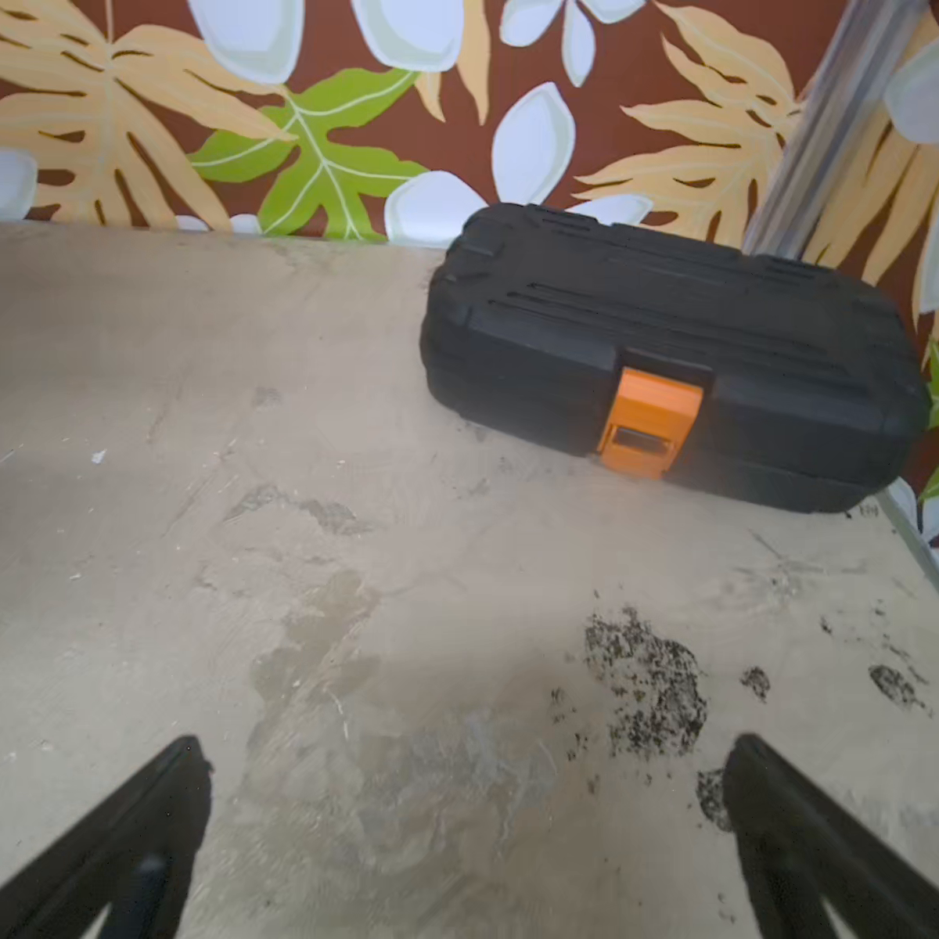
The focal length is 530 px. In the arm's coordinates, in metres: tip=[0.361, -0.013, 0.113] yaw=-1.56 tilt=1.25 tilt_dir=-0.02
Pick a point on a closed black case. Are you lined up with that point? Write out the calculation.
Closed black case: pixel (668, 358)
Going straight down, the gripper lands at: (444, 883)
Gap right in the image ≈ 0.094 m
Gap up in the image ≈ 0.171 m
Image right, in the arm's axes = (cos(yaw), sin(yaw)) = (cos(-1.56), sin(-1.56)) = (0.011, -1.000)
Image up, in the arm's axes = (-sin(yaw), cos(yaw)) = (1.000, 0.011)
Move = gap right × image right + gap up × image up = 0.094 × (0.011, -1.000) + 0.171 × (1.000, 0.011) = (0.172, -0.092) m
New position = tip + move = (0.361, -0.013) + (0.172, -0.092) = (0.533, -0.105) m
Length of the move = √(0.172² + (-0.092)²) = 0.195 m
Lined up (within 0.02 m)? 0.195 ≥ 0.02, so no
